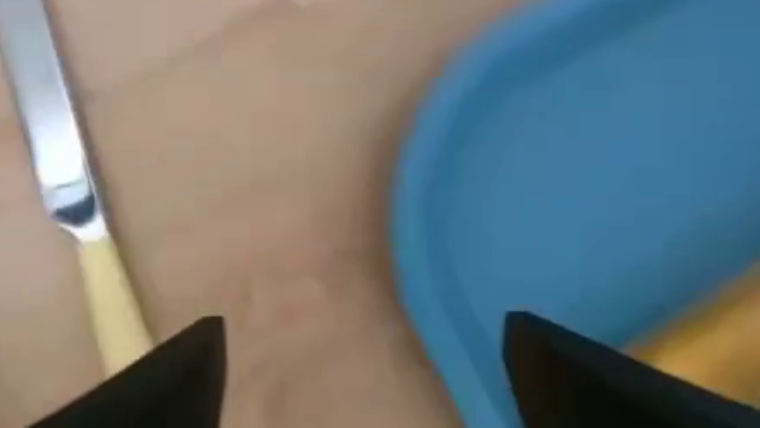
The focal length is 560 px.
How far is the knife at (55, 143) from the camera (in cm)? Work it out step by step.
True span ≈ 1.7 cm
Opposite edges: (30, 151), (83, 135)
Span in pixels = √((83 − 30)² + (151 − 135)²) = 55 px
Distance from the camera = focal length × true span / span in pixels = 560 × 1.7 / 55 = 17.3 cm
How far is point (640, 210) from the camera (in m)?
0.191
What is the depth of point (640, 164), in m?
0.189
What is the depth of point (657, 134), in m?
0.188
